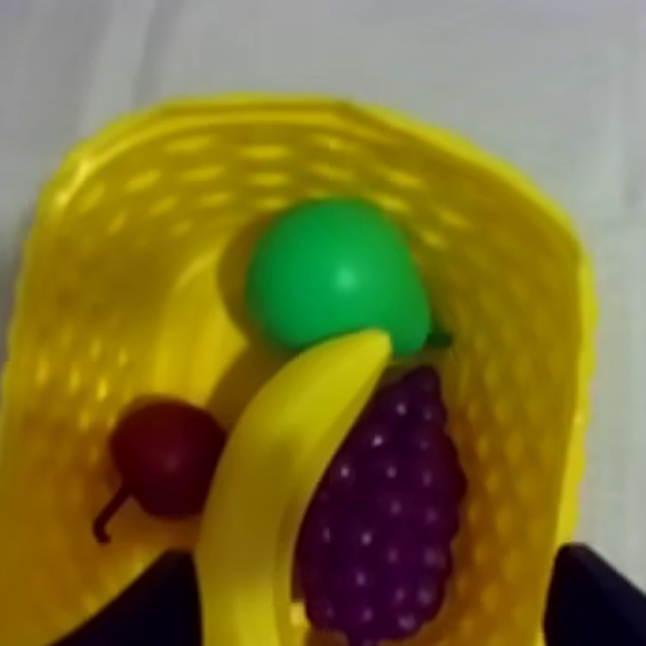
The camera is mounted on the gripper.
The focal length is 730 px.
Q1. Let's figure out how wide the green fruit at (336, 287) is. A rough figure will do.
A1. Around 71 millimeters across.

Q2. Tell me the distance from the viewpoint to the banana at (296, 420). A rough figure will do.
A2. 270 millimeters.

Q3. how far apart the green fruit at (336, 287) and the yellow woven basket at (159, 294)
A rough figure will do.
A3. It's about 92 millimeters.

